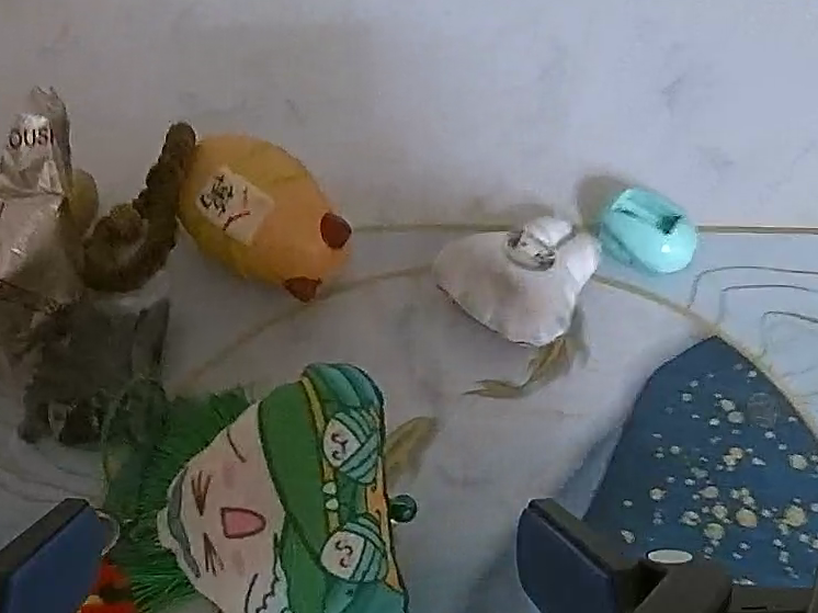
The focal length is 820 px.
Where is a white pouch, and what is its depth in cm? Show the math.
Location: (522, 283)
Edge pixels: (452, 242), (578, 299)
Apparent size = √((578 − 452)² + (299 − 242)²) = 138 px
Physical size ≈ 4.8 cm
Distance = focal length × physical size ÷ apparent size = 820 × 4.8 ÷ 138 = 28.5 cm
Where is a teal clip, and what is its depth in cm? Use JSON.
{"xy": [648, 234], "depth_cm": 27.4}
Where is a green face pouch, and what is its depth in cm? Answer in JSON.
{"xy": [308, 530], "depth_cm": 19.9}
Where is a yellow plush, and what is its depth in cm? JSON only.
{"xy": [259, 223], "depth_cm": 27.9}
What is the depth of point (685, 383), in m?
0.253
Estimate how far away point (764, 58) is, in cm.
36.2
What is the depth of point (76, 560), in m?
0.114
